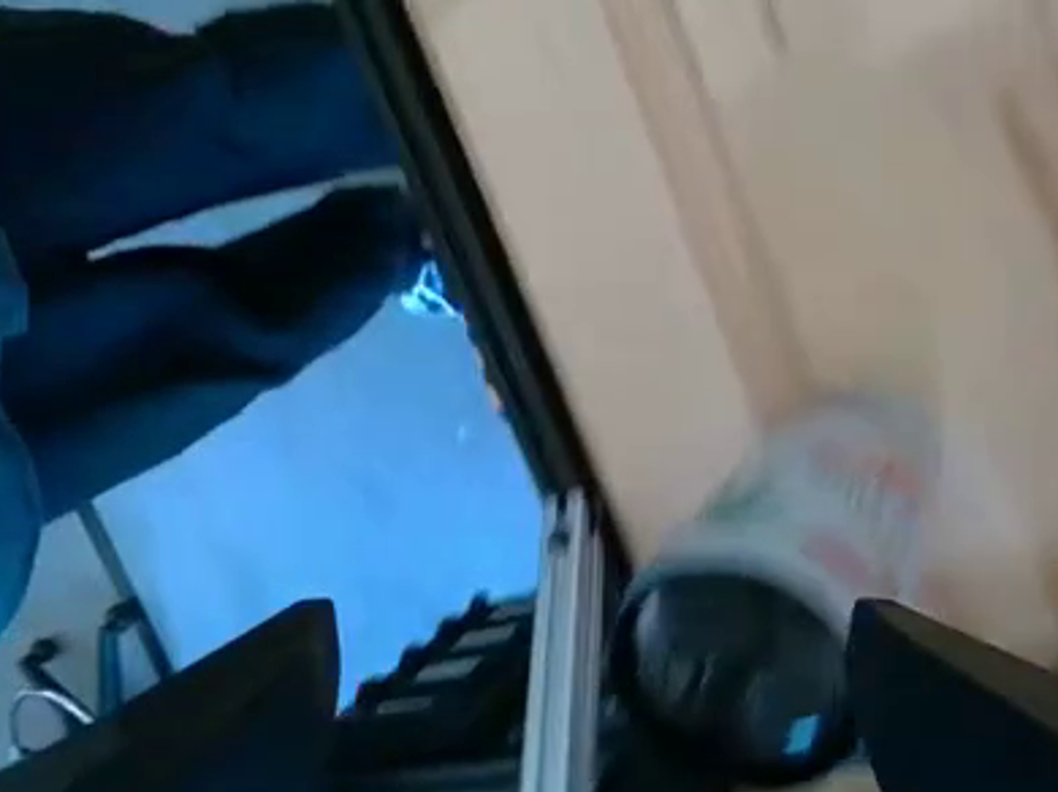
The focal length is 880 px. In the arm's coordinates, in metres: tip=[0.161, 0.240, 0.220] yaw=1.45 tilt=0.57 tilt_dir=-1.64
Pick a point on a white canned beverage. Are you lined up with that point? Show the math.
White canned beverage: at (788, 584)
Spot straight below the gripper: (933, 329)
Error right in the picture ≈ 0.003 m
Error up in the picture ≈ -0.022 m
Picture right, in the arm's axes = (cos(yaw), sin(yaw)) = (cos(1.45), sin(1.45)) = (0.121, 0.993)
Picture up, in the arm's axes = (-sin(yaw), cos(yaw)) = (-0.993, 0.121)
Move = error right · picture right + error up · picture up = 0.003 · (0.121, 0.993) + (-0.022) · (-0.993, 0.121) = (0.022, 0.000) m
Goal = tip + move = (0.161, 0.240) + (0.022, 0.000) = (0.183, 0.240) m
Length of the move = √(0.022² + 0.000²) = 0.022 m
Lined up (within 0.02 m)? 0.022 ≥ 0.02, so no
